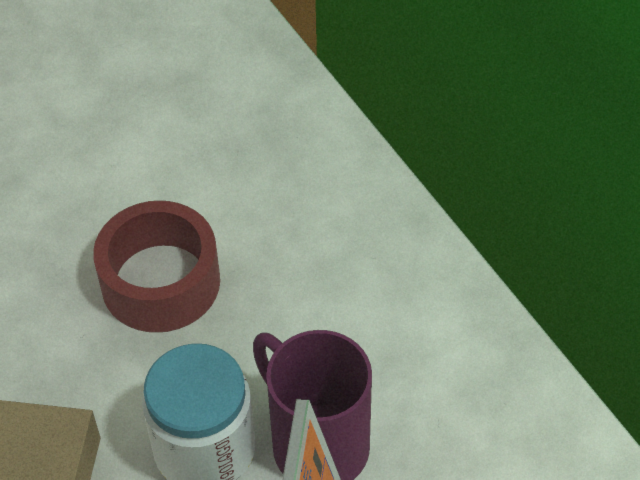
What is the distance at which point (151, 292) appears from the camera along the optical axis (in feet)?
3.637

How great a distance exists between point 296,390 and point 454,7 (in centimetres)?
61.2

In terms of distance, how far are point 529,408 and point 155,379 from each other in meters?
0.300

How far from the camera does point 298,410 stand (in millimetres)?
848

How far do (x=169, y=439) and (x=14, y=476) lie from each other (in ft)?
0.397

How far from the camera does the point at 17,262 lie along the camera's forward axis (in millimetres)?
1187

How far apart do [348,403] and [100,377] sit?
0.664 ft

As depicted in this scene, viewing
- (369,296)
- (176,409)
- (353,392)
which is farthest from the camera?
(369,296)

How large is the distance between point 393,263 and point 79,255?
0.267m

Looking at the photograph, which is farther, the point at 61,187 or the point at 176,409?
the point at 61,187

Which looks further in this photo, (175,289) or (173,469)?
(175,289)

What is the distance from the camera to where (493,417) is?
1.093 meters

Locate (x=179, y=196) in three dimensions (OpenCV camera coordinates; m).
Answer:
(-0.123, -0.038, 1.226)

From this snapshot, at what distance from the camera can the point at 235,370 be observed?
100.7 cm

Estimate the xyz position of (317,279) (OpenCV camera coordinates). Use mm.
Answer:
(-2, 33, 1172)

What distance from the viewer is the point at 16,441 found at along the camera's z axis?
1.034 metres

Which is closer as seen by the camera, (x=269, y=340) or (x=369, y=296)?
(x=269, y=340)

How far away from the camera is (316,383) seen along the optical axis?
1.070 meters

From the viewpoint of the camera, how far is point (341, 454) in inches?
40.02

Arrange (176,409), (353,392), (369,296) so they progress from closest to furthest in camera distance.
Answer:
1. (176,409)
2. (353,392)
3. (369,296)

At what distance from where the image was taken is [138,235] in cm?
117.4

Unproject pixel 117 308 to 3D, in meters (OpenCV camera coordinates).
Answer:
(-0.164, 0.056, 1.133)

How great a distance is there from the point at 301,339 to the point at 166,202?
21.4 cm
